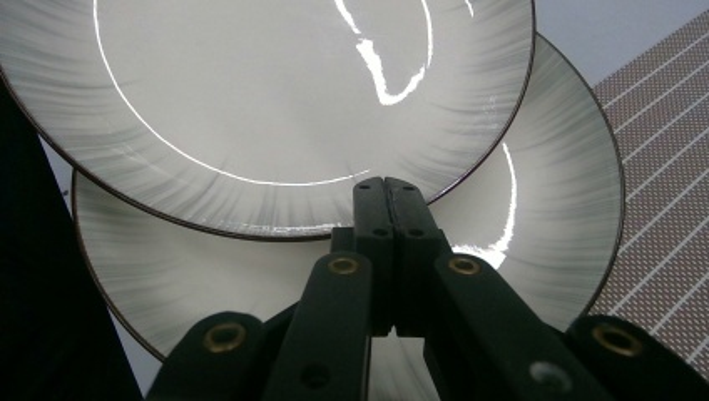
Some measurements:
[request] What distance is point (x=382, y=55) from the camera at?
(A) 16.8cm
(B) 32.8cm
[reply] A
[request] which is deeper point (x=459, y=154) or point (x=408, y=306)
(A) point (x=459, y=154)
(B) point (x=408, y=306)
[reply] A
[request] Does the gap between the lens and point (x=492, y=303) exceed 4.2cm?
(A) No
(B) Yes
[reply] B
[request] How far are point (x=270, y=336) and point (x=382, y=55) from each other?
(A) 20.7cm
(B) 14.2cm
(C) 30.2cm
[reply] B
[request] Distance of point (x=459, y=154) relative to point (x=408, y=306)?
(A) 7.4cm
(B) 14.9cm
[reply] A
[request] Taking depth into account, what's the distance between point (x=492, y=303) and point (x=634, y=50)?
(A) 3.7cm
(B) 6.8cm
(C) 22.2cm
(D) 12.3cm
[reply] C
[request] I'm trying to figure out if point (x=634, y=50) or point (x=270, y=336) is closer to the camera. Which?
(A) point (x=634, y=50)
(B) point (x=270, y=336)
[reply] B
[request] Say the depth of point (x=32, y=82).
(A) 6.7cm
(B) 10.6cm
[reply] B
